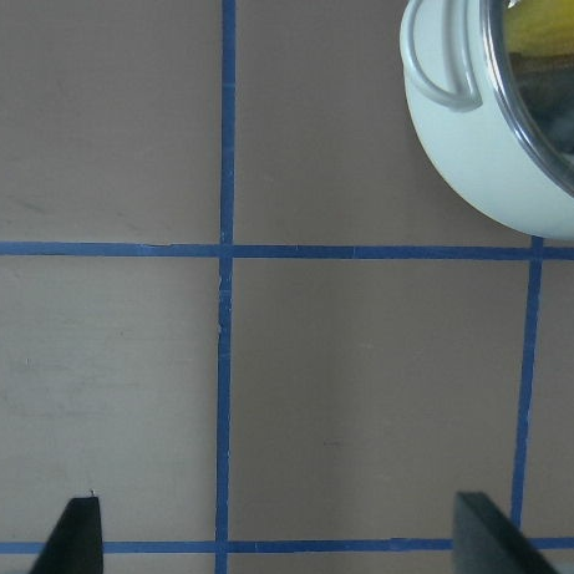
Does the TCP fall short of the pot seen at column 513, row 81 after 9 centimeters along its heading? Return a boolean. true
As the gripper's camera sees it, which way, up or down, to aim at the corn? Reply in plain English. Head up to aim at the corn.
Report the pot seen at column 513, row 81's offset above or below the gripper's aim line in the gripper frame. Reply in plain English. It's 16 centimeters up.
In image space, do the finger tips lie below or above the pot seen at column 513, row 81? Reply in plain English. The finger tips appear below the pot seen at column 513, row 81 in the image.
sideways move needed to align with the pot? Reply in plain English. Probably 14 centimeters to the right.
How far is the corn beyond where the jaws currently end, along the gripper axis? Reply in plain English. The corn is 20 centimeters ahead.
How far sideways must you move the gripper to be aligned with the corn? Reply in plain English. Something like 18 centimeters to the right.
